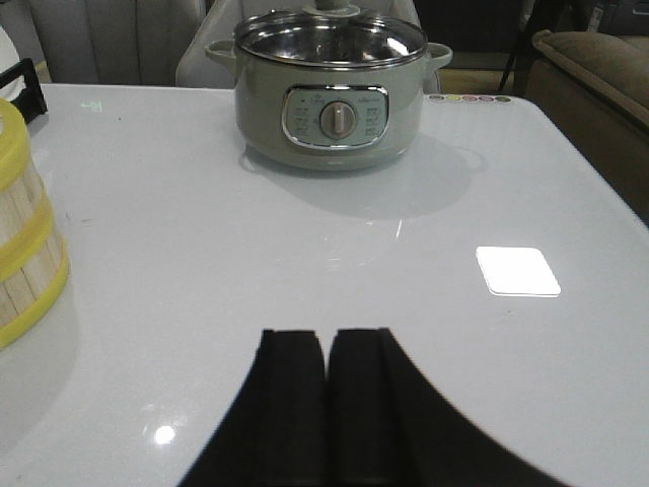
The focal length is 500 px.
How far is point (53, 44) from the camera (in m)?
1.369
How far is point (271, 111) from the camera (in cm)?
56.6
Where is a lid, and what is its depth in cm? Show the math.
Pixel: (368, 40)
Opposite edges: (235, 40), (426, 38)
Size in pixels = sqrt((426 - 235)^2 + (40 - 38)^2) = 191 px
Real size: about 22.9 cm
Distance from the camera = focal length * real size / size in pixels = 500 * 22.9 / 191 = 59.9 cm
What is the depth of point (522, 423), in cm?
34.9
